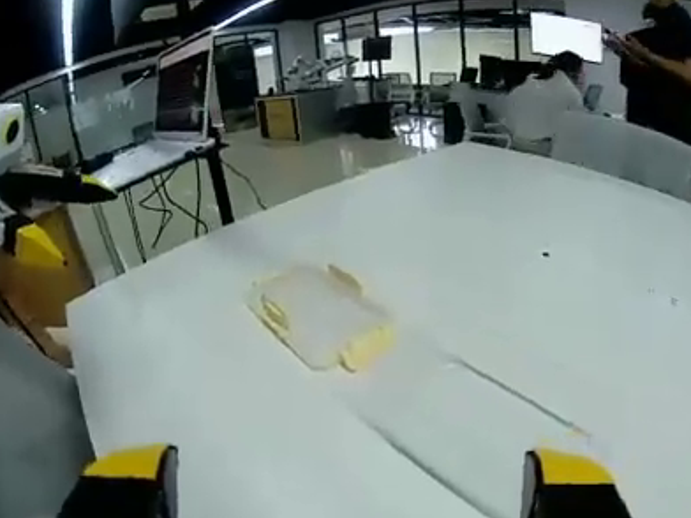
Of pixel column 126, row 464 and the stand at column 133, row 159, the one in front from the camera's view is pixel column 126, row 464.
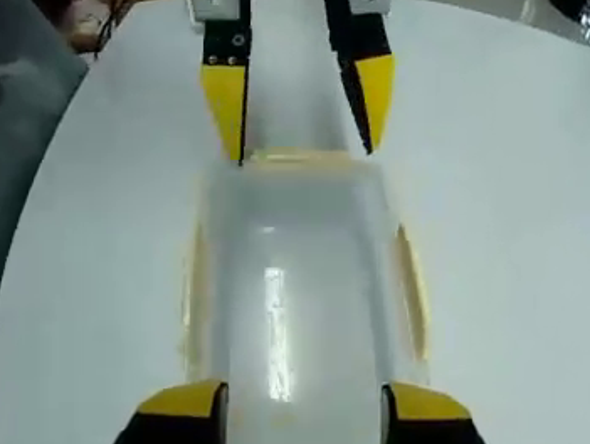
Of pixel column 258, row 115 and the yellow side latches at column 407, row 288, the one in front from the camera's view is the yellow side latches at column 407, row 288.
